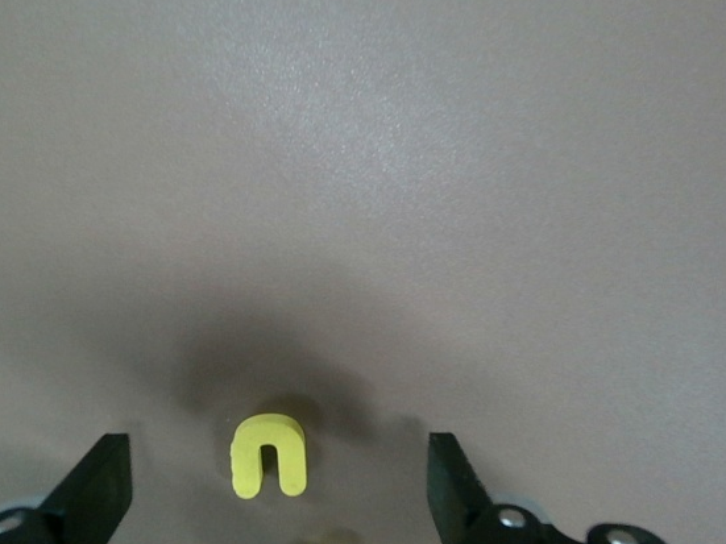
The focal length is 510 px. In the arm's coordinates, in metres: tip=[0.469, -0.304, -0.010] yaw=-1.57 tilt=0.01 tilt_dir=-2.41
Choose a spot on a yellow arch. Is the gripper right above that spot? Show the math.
Yellow arch: at (269, 430)
Where the gripper would land: (280, 445)
Gap right in the picture ≈ -0.003 m
Gap up in the picture ≈ 0.006 m
Picture right, in the arm's axes = (cos(yaw), sin(yaw)) = (cos(-1.57), sin(-1.57)) = (0.001, -1.000)
Picture up, in the arm's axes = (-sin(yaw), cos(yaw)) = (1.000, 0.001)
Move = gap right × picture right + gap up × picture up = -0.003 × (0.001, -1.000) + 0.006 × (1.000, 0.001) = (0.006, 0.003) m
Goal = tip + move = (0.469, -0.304) + (0.006, 0.003) = (0.475, -0.301) m
Length of the move = √(0.006² + 0.003²) = 0.007 m
Lined up (within 0.02 m)? 0.007 < 0.02, so yes
